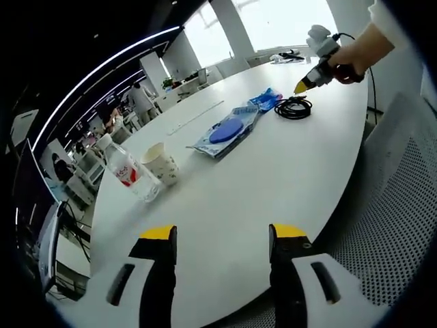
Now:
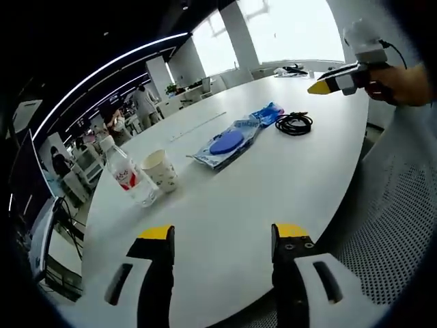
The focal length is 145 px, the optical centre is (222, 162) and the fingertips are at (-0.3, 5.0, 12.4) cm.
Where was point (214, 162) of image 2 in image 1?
[215, 151]
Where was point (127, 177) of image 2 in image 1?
[127, 173]
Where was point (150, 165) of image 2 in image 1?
[150, 158]
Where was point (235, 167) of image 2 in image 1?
[236, 155]
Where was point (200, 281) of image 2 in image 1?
[203, 277]
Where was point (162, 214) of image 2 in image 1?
[165, 208]
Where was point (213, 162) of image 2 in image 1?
[214, 151]
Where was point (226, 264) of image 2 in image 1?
[229, 258]
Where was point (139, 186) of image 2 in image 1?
[140, 181]
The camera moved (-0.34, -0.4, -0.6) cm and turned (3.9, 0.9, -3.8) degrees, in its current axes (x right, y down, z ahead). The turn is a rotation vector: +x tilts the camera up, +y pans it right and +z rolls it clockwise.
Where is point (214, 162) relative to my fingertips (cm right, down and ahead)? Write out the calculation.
In image 1: (215, 151)
Lens distortion: small
With the camera's turn undone = (215, 151) rotated by (-3.9, -0.9, 3.8) degrees = (213, 160)
Shift in y = 160 - 162 = -2 px, too small to triangulate
Depth by eye ≈ 31.8 cm
Right of the camera = (x - centre x) * depth / focal length = (214 - 222) * 31.8 / 145 = -1.8 cm
Down from the camera = (y - centre y) * depth / focal length = (162 - 162) * 31.8 / 145 = 0.0 cm
Offset = (right, down, depth) - fingertips = (-1.8, 0.0, 31.8) - (-0.3, 5.0, 12.4) = (-1.5, -5.0, 19.4) cm
Between the fingers? no
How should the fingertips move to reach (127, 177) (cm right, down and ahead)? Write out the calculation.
In image 1: (127, 173)
Lens distortion: too large to triangulate
Depth by eye ≈ 24.0 cm
Right of the camera ≈ -18.9 cm
Down from the camera ≈ 2.8 cm
Offset = (right, down, depth) - fingertips = (-18.9, 2.8, 24.0) - (-0.3, 5.0, 12.4) = (-18.6, -2.2, 11.6) cm
Between the fingers? no
